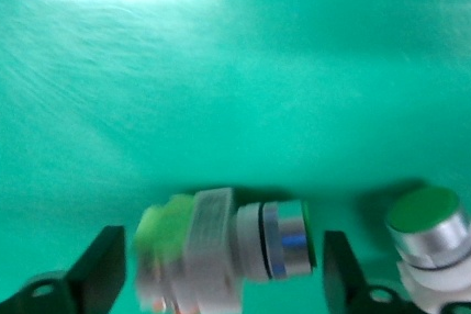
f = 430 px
If I want the jaws centered on the green button vertically in the wrist view, how far up or down do I go?
[A] down by 1.0 inches [B] up by 1.0 inches
B
to reach the green tray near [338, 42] the gripper should move how much each direction in its frame
[A] right by 1.7 inches; up by 3.3 inches; back by 0.1 inches [B] right by 1.7 inches; down by 3.3 inches; back by 0.1 inches [C] left by 1.7 inches; down by 3.3 inches; back by 0.1 inches [D] left by 1.7 inches; up by 3.3 inches; back by 0.1 inches
A
how far sideways is the green button from the tool tip
[A] right by 2.8 inches [B] left by 2.8 inches
A
